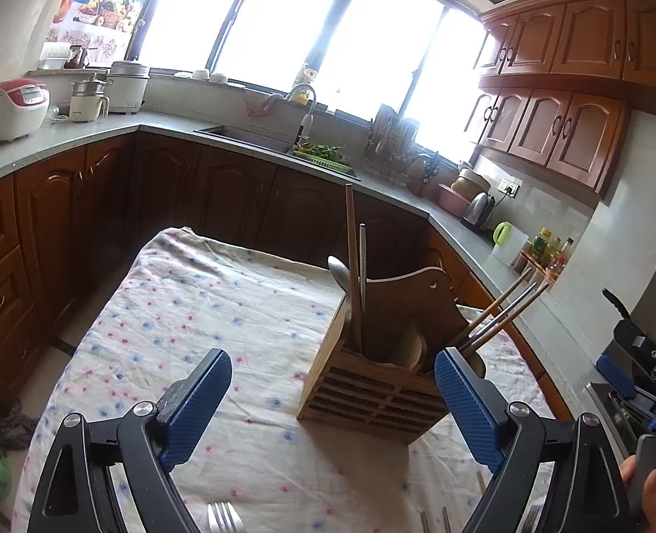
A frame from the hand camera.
In terms of distance to the camera, which is greater: the spot at (x=240, y=394) or the spot at (x=242, y=46)? Answer in a sentence. Answer: That's the spot at (x=242, y=46).
In terms of depth, which comes first from the camera: the spot at (x=284, y=429) or the spot at (x=192, y=206)? Answer in a sentence. Answer: That would be the spot at (x=284, y=429).
Give me the range from the camera to the spot at (x=470, y=377). Give it in centimeters. No need to be exact. Tell me briefly. Answer: About 8 cm from the camera.
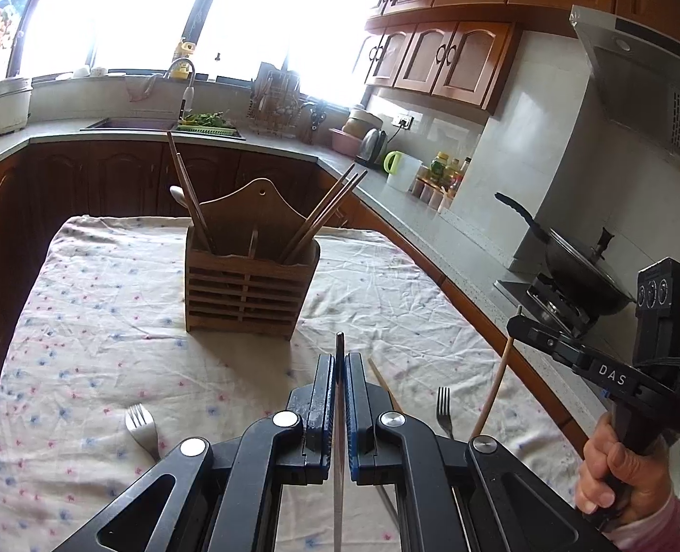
In terms of distance to the camera, which is greater: the spot at (x=577, y=230) or the spot at (x=399, y=103)? Answer in a sentence. Answer: That's the spot at (x=399, y=103).
In terms of depth, which comes first from the camera: the spot at (x=177, y=209) or the spot at (x=557, y=231)? Answer in a sentence. Answer: That would be the spot at (x=557, y=231).
Give me the range from the camera to the spot at (x=485, y=188). Give it in centimeters. No need to be exact. Tell me briefly. Answer: About 93 cm from the camera.
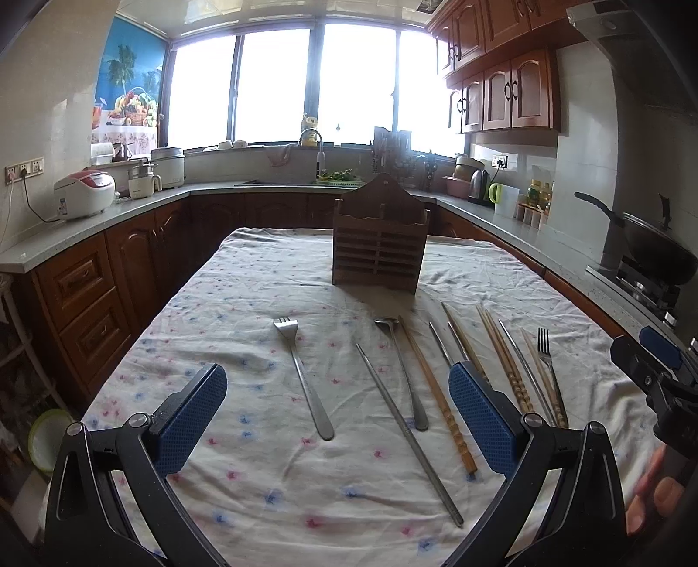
In terms of distance to the camera, which is greater: the spot at (x=522, y=237) or the spot at (x=175, y=277)? Answer in a sentence. Answer: That's the spot at (x=175, y=277).
In terms of depth, which comes first from the camera: the spot at (x=234, y=89) or the spot at (x=346, y=401)? Answer in a sentence. Answer: That would be the spot at (x=346, y=401).
Give me the range from the camera to the spot at (x=126, y=414). Give it in centimeters. No need to be exact. Tell me briefly. Answer: About 17 cm from the camera.
